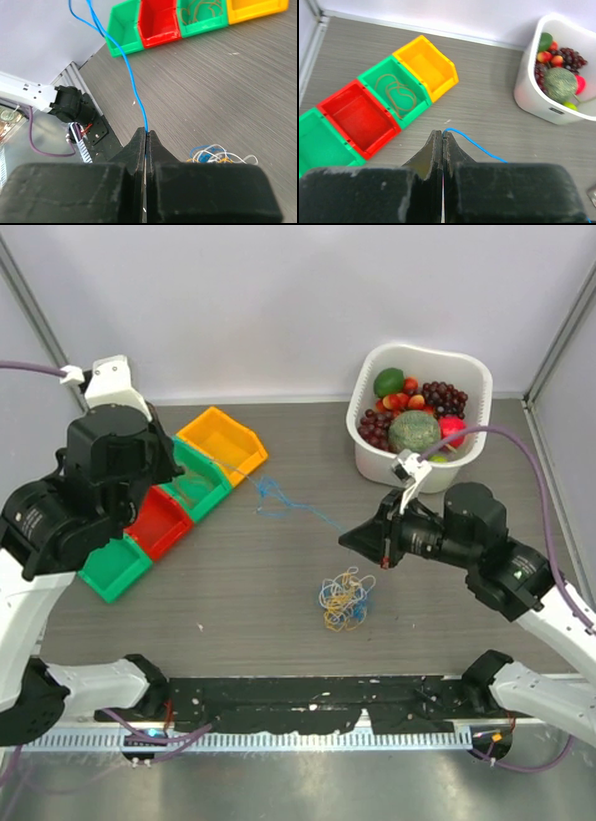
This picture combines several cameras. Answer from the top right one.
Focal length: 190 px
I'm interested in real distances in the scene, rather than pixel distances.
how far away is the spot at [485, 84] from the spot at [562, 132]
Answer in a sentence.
The 3D distance between the spot at [562, 132] and the spot at [485, 84] comes to 322mm.

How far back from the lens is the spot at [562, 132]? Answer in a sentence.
From the viewpoint of this photo, the spot at [562, 132] is 673mm away.

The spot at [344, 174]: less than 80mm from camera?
yes

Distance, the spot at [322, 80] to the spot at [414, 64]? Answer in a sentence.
Between the spot at [322, 80] and the spot at [414, 64], the distance is 284mm.

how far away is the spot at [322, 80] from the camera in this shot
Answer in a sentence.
The spot at [322, 80] sits 566mm from the camera.

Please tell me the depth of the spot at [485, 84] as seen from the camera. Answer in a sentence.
The picture puts the spot at [485, 84] at a depth of 677mm.

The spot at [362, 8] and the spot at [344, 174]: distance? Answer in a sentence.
The estimated distance from the spot at [344, 174] to the spot at [362, 8] is 772mm.

